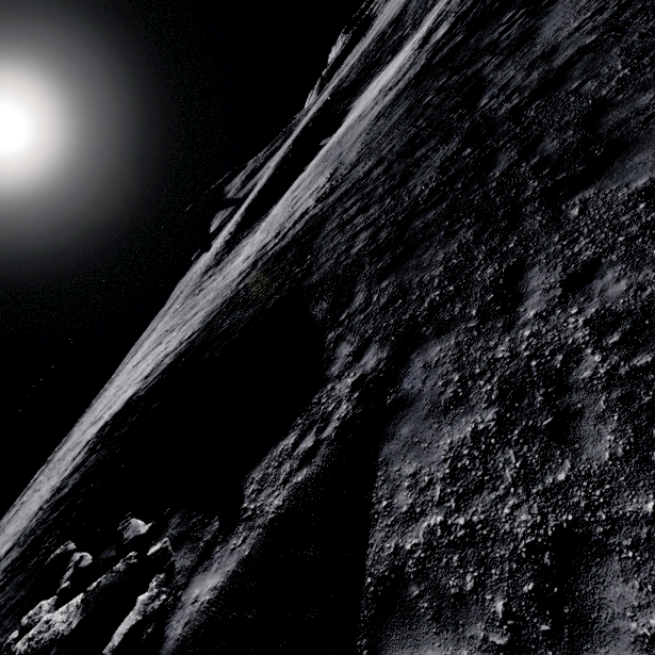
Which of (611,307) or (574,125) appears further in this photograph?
(574,125)

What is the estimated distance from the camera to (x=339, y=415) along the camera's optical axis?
6.80 meters

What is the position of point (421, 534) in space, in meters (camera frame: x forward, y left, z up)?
(4.52, -1.24, -2.73)

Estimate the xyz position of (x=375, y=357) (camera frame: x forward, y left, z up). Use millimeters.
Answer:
(7188, -1008, -626)

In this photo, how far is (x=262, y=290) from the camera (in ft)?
44.4

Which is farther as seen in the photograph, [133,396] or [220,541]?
[133,396]

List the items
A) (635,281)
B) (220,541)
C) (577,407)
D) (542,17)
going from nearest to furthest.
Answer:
(577,407) < (635,281) < (220,541) < (542,17)

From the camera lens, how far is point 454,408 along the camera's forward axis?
5.25 m

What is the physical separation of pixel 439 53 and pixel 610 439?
19465 millimetres

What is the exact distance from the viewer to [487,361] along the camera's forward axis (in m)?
5.33

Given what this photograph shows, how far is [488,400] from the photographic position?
16.2 feet

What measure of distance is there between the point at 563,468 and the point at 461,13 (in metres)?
23.3

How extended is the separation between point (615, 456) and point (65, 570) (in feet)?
40.6

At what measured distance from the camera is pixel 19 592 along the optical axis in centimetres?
984

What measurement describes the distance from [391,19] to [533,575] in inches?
2436

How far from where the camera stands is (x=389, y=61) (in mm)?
34242

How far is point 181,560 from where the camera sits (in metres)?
7.17

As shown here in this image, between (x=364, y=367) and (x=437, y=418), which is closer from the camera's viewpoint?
(x=437, y=418)

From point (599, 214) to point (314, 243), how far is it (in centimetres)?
916

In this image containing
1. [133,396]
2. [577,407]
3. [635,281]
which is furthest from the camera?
[133,396]

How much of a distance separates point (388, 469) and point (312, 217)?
473 inches

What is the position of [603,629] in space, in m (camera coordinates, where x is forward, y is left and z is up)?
(3.02, -2.43, -2.66)

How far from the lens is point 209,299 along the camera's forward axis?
62.6ft
